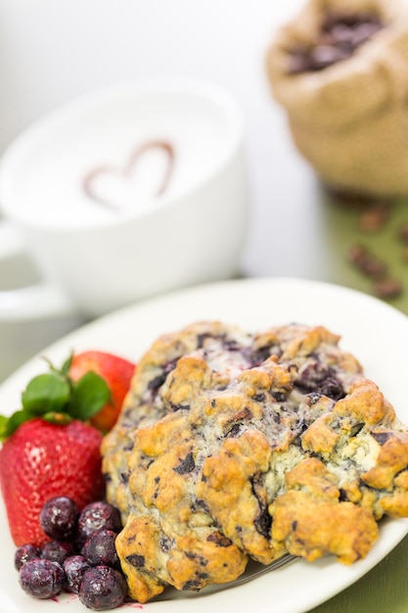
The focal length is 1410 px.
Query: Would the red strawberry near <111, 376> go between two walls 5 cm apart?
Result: yep
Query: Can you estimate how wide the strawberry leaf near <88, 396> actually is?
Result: 1.2 cm
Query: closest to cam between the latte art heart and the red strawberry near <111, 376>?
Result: the red strawberry
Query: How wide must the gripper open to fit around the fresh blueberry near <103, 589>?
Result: 1.3 cm
